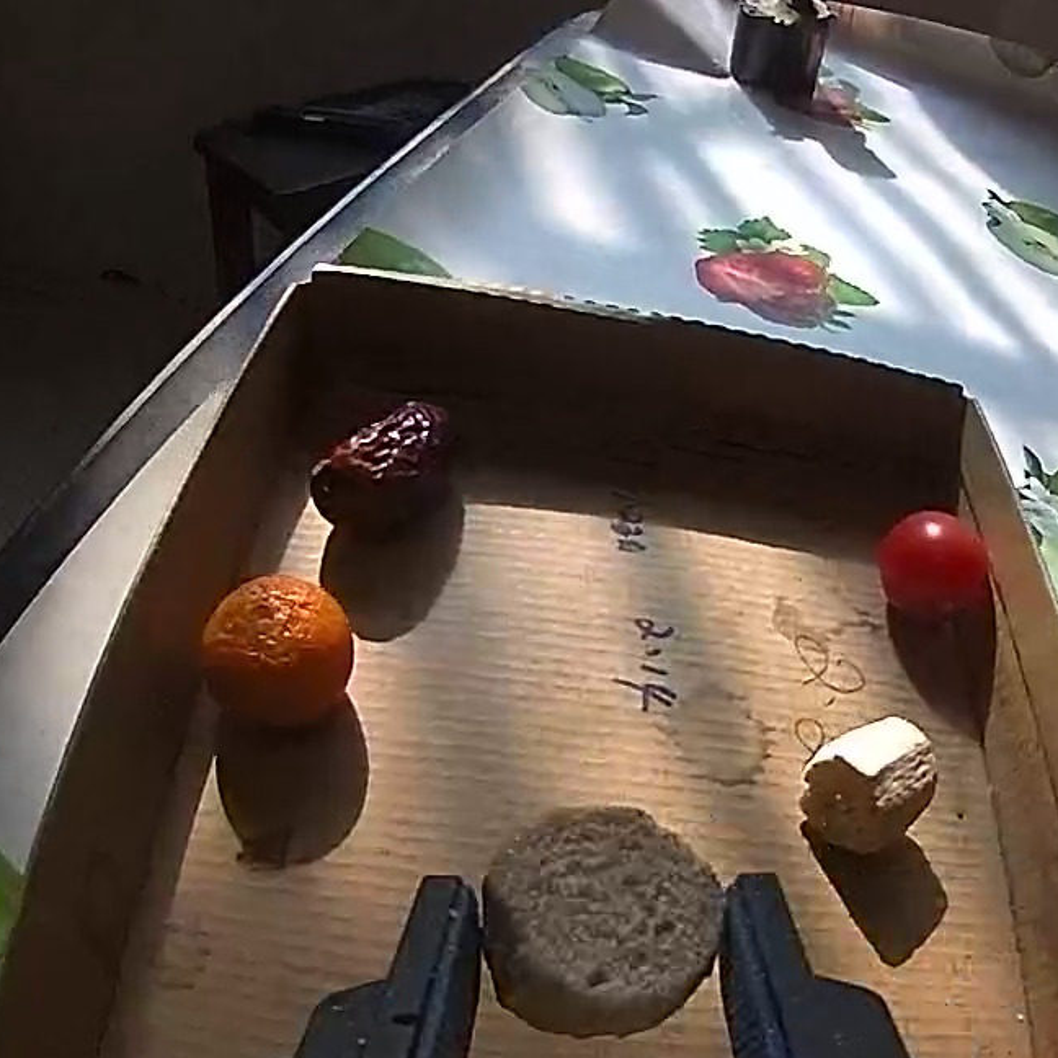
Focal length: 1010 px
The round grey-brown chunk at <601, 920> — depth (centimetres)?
10.9 cm
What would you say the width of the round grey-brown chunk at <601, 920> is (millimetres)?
27 mm
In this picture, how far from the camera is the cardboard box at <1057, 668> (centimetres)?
22.3 cm
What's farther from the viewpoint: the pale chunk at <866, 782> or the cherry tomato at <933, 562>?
the cherry tomato
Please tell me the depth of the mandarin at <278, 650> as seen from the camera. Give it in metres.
0.198 m
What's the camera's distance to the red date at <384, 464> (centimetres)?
23.7 cm
